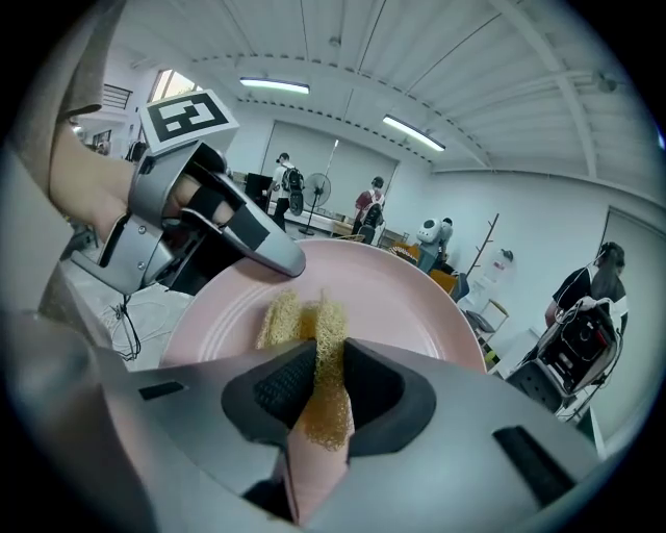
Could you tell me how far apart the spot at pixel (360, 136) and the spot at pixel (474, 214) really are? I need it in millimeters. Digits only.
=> 3100
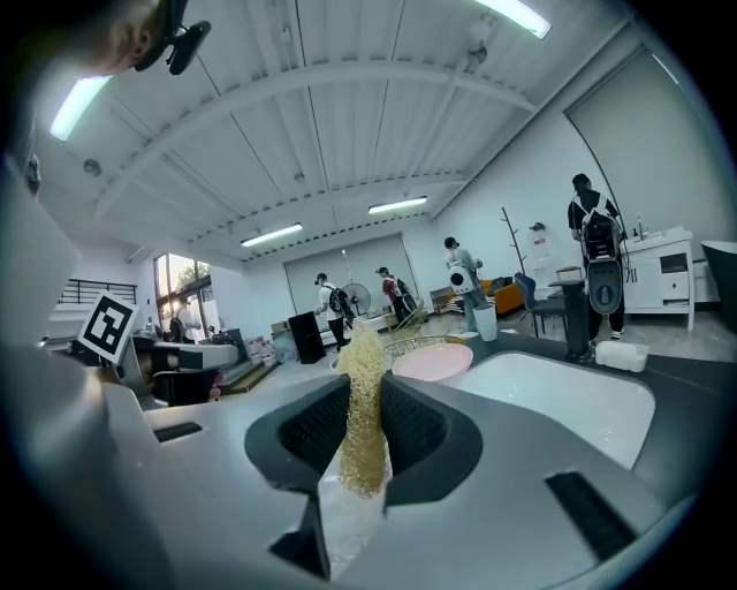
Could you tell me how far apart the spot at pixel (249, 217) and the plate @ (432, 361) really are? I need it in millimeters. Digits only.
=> 3350
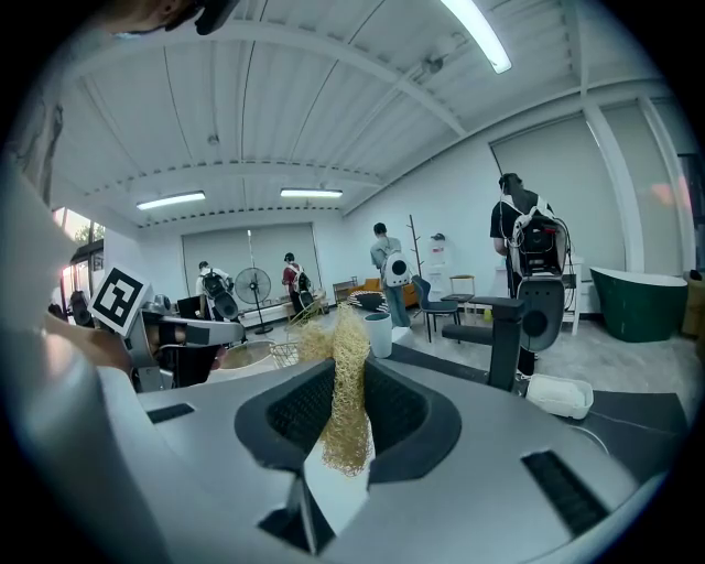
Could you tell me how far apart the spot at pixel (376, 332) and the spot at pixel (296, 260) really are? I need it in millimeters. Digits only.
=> 4183
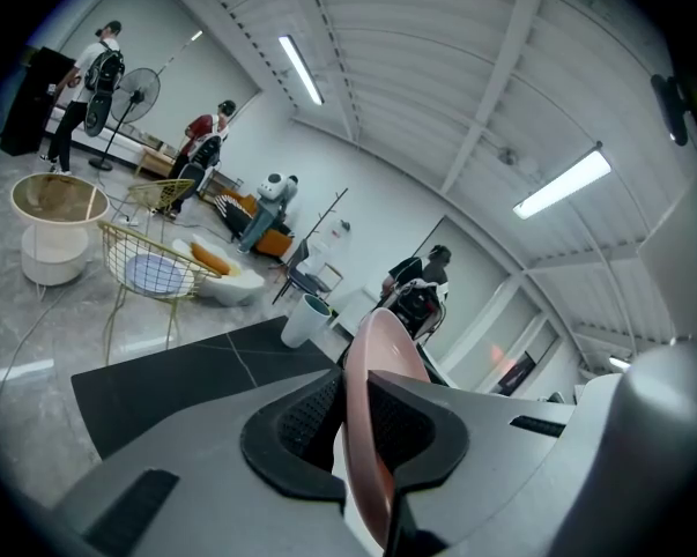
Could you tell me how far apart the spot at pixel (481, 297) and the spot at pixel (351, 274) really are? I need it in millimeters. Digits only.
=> 2285
